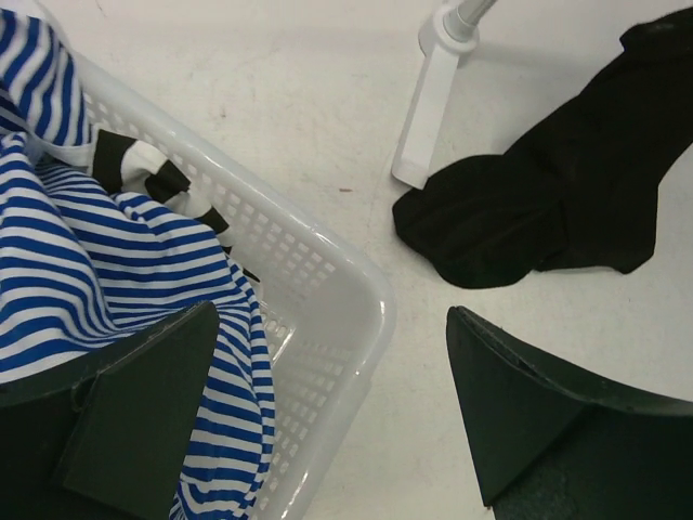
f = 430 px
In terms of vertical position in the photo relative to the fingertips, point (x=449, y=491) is further down.
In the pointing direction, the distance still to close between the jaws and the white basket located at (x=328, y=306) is 8.1 cm.
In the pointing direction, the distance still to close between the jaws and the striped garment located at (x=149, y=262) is 6.4 cm.
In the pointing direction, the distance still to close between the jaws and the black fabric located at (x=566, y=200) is 23.1 cm.
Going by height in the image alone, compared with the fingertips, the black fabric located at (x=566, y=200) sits higher.
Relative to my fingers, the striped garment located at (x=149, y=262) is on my left.
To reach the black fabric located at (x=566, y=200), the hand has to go right.
